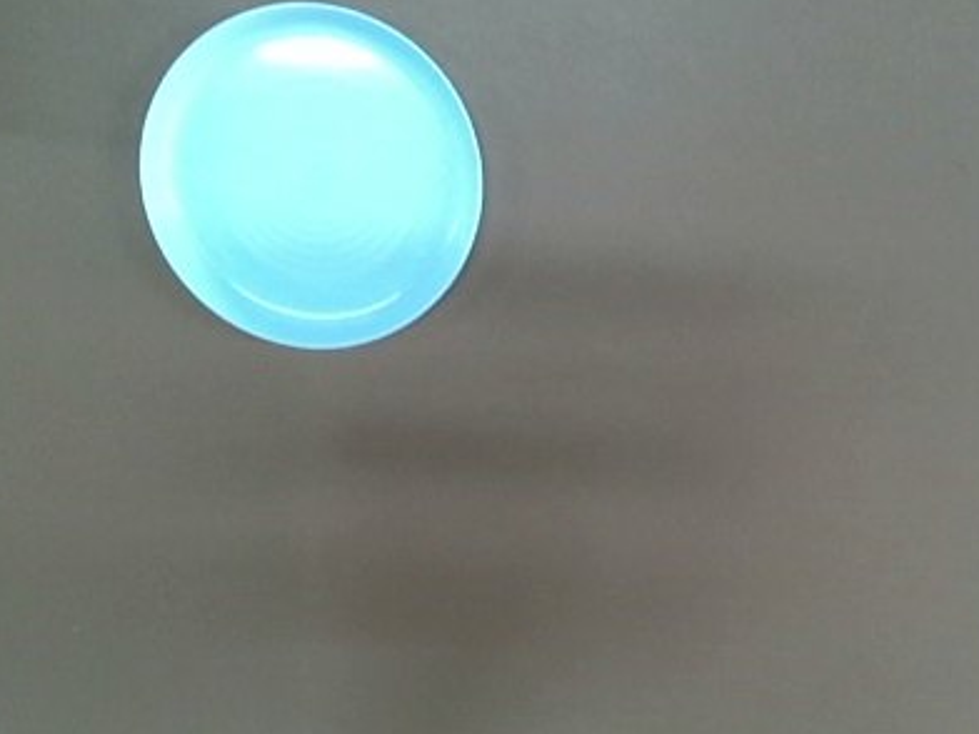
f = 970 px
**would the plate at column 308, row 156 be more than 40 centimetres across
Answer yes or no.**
No

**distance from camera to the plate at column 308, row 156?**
54.4 centimetres

